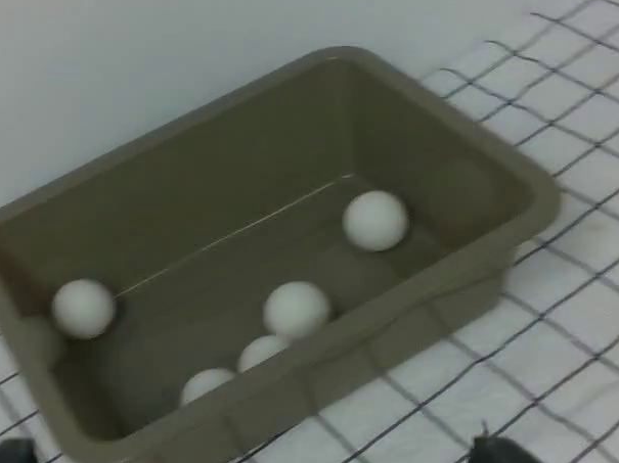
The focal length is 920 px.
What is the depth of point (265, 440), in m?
0.500
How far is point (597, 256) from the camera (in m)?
0.547
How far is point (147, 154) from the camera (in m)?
0.564
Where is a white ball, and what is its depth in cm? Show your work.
Location: (374, 221)
Edges: (343, 220), (407, 220)
Apparent size = 407 - 343 = 64 px
True size: about 4.0 cm
Distance = focal length * true size / apparent size = 920 * 4.0 / 64 = 57.5 cm
